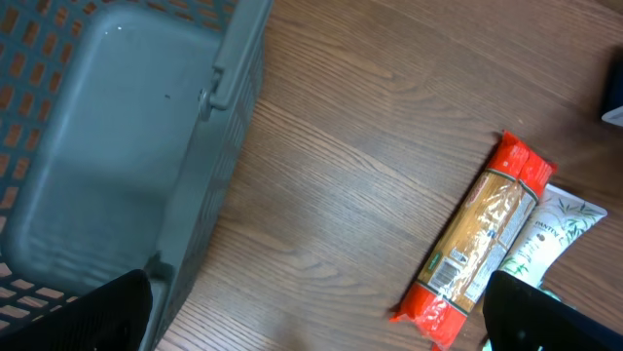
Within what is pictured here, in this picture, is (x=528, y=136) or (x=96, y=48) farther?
(x=528, y=136)

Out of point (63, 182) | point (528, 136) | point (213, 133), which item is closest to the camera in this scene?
point (213, 133)

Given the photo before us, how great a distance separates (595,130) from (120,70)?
0.675 m

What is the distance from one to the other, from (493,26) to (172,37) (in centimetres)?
45.7

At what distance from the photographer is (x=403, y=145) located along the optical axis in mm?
449

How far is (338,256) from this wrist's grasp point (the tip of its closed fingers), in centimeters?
35.0

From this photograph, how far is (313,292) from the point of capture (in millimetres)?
430

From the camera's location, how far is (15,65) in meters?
0.326

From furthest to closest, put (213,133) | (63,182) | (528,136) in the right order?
(528,136) > (63,182) > (213,133)

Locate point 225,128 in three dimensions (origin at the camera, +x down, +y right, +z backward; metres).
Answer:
(-0.025, -0.046, -0.164)

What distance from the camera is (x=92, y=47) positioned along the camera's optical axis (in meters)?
0.400

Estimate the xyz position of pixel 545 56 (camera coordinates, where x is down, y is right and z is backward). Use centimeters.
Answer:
(-18.0, 34.8, -46.9)

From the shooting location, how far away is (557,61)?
1.539 feet

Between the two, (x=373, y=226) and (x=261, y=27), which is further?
(x=373, y=226)

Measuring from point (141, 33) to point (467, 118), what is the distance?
46.2 centimetres

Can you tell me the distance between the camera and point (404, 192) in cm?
44.5

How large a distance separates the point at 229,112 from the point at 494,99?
17.11 inches

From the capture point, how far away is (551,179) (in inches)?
18.01

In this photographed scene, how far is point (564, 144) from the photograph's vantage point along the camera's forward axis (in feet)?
1.515

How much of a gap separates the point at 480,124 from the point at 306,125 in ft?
0.830

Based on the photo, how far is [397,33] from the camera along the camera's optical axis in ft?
1.504

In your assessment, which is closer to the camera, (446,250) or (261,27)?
(261,27)

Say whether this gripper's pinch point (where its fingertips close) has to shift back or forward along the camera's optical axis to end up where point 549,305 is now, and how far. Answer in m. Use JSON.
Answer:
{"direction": "back", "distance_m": 0.025}

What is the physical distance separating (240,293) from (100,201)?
214 millimetres

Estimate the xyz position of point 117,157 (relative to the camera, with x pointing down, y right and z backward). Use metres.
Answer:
(-0.024, -0.249, -0.399)

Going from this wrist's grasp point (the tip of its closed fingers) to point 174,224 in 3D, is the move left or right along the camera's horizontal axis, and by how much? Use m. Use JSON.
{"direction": "left", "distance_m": 0.069}

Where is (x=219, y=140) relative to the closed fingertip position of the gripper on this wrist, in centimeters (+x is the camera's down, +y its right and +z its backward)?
(-5.2, -4.7, -6.8)
